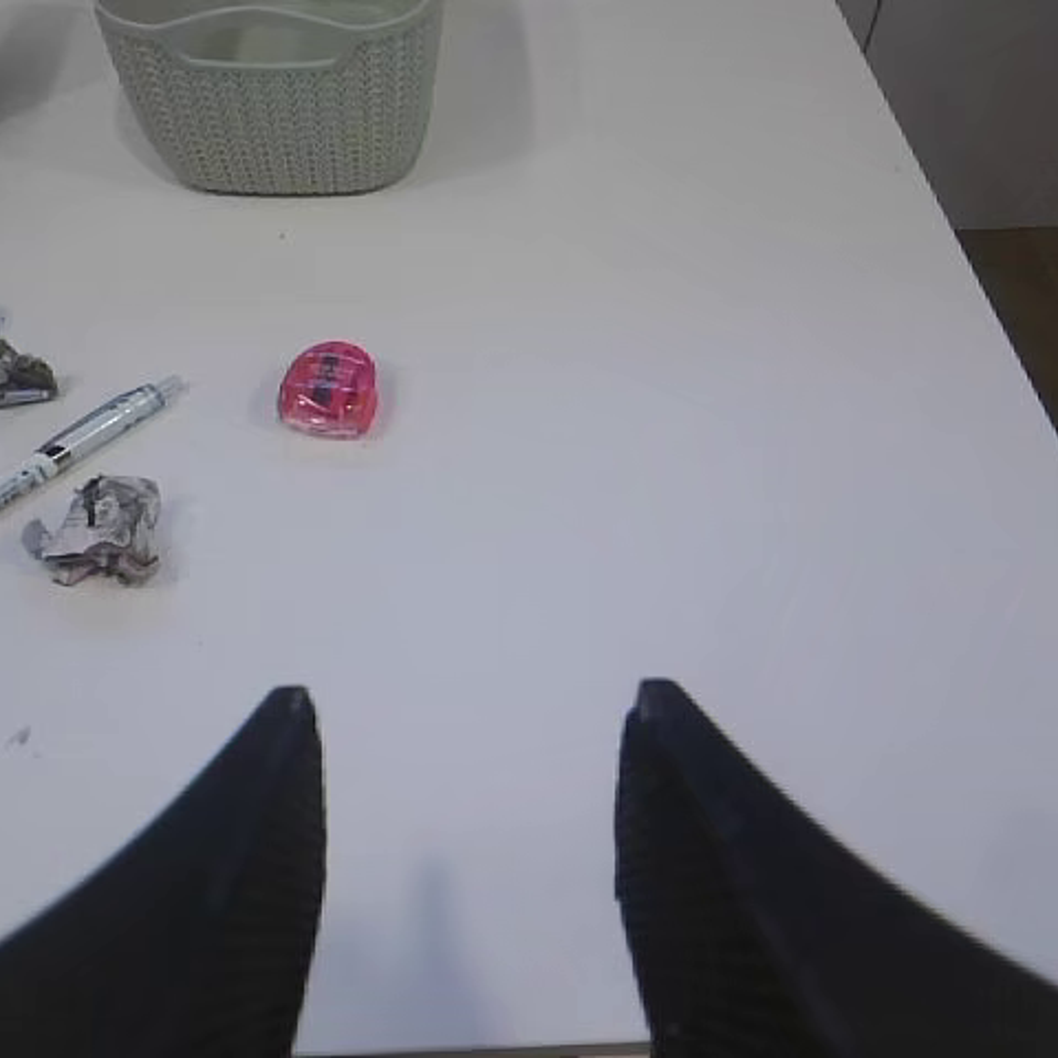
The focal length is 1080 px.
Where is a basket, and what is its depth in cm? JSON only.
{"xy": [278, 98], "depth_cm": 47.3}
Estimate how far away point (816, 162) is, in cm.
55.2
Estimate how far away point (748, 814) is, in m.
0.088
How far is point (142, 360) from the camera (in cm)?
45.8
